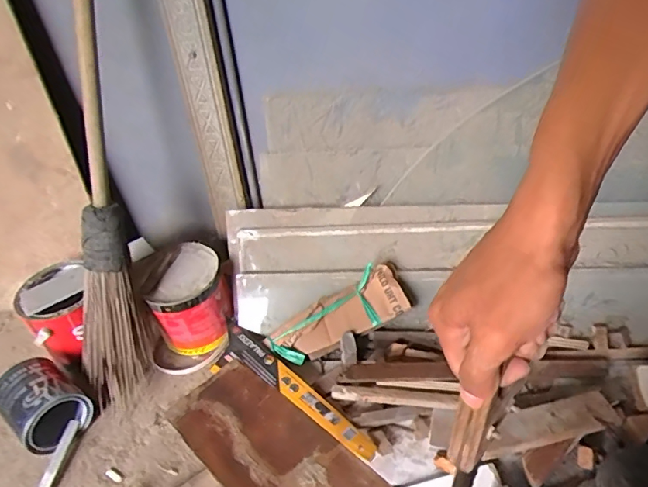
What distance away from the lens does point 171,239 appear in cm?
103.9

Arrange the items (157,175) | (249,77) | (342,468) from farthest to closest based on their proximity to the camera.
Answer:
(157,175) → (249,77) → (342,468)

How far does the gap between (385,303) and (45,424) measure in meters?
0.583

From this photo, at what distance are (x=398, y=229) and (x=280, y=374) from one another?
0.336 m

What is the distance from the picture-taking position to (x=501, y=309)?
254 millimetres

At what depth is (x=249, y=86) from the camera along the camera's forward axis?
0.846 metres

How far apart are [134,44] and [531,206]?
74.2 centimetres

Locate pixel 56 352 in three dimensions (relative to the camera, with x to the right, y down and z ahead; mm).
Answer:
(-488, 199, 883)

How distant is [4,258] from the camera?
3.119 ft

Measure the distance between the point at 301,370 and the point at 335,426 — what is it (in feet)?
0.436

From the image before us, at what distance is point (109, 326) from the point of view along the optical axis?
0.807 metres

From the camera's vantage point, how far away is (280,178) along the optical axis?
0.903m

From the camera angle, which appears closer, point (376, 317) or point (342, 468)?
point (342, 468)

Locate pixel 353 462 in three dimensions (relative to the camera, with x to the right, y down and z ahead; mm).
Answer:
(32, 241, 532)

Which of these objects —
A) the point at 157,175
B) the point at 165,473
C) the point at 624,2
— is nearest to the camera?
the point at 624,2

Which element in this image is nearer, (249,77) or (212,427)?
(212,427)

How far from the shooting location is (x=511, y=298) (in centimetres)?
25.3

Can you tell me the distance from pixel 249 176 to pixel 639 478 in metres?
0.772

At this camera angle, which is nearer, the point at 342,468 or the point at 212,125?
the point at 342,468

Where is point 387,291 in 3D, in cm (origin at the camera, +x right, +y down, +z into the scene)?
(11.1, 8.4, 85.0)

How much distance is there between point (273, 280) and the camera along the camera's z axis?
90.8 centimetres

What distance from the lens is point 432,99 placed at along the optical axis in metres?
0.843

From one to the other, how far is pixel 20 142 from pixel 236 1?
46.0cm
